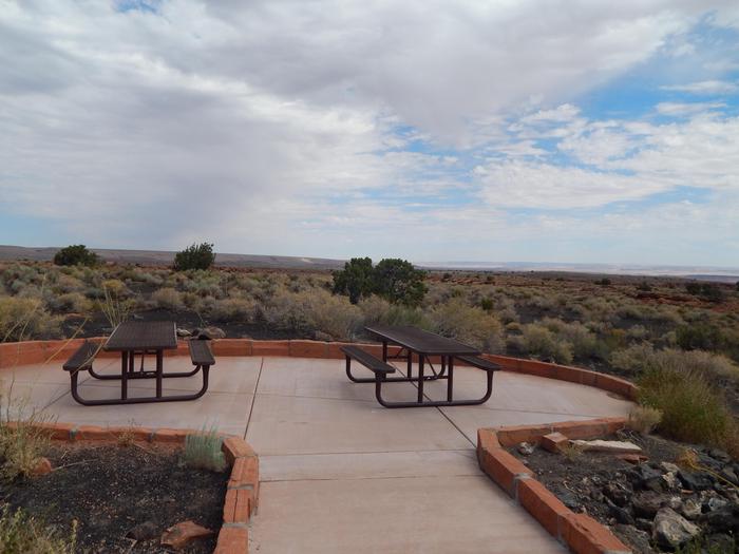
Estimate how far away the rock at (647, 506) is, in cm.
441.6
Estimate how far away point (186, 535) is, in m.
3.51
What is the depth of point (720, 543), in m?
3.69
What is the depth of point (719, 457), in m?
5.84
